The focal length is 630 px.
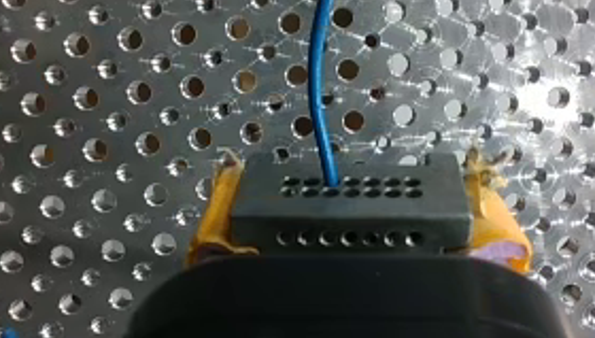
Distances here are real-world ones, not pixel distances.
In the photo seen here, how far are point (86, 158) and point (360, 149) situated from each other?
0.346 ft

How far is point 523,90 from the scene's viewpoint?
0.239 metres

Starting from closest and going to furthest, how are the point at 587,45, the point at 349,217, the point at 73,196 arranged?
the point at 349,217, the point at 587,45, the point at 73,196

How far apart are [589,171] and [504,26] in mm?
66

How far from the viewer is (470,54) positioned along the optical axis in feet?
0.780

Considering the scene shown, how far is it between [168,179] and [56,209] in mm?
45

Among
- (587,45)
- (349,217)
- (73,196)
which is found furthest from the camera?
(73,196)

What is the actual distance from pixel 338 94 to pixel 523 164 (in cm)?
7.8

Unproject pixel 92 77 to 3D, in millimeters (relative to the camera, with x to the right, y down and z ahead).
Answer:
(-77, -35, 247)

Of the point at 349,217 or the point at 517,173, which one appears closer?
the point at 349,217

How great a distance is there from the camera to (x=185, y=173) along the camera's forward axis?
0.252m

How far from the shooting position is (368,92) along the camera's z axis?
0.796 ft

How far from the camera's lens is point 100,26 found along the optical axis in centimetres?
24.3

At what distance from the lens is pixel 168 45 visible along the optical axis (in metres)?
0.243

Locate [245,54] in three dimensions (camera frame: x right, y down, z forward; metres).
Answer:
(-0.020, -0.044, 0.242)

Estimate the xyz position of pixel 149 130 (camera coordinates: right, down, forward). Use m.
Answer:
(-0.056, -0.015, 0.249)

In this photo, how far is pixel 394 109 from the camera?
24.3 cm

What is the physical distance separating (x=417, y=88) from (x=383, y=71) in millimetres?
15

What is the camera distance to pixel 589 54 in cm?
23.6

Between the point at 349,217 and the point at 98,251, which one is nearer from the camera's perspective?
the point at 349,217

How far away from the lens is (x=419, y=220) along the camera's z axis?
0.358ft

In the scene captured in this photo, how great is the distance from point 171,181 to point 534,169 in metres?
0.142
